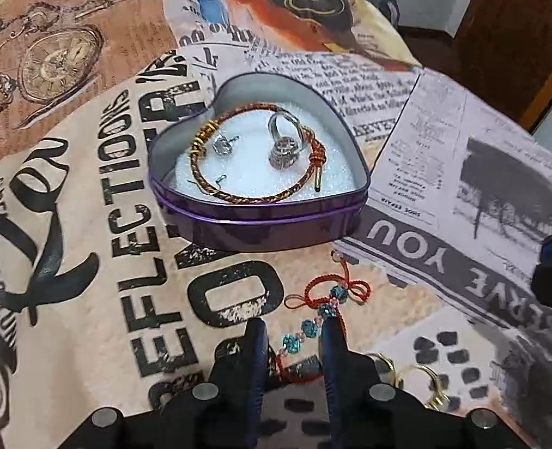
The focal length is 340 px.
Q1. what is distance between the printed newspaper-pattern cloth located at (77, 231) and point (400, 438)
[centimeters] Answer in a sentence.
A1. The 3D distance between the printed newspaper-pattern cloth located at (77, 231) and point (400, 438) comes to 16.1cm.

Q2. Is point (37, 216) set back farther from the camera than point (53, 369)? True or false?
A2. True

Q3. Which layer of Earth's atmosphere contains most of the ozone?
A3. The stratosphere

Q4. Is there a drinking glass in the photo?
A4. No, there isn't.

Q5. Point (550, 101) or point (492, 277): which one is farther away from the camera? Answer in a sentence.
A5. From the camera's viewpoint, the farther of point (550, 101) and point (492, 277) is point (550, 101).

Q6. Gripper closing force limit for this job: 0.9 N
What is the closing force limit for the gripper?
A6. 0.9 N

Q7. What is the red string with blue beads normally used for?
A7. Wearing as jewelry, such as a bracelet

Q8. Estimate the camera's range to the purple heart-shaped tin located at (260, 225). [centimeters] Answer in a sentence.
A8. Along the camera's viewing axis, the purple heart-shaped tin located at (260, 225) is 14.2cm out.

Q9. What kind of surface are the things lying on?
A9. A cloth printed with words and pictures

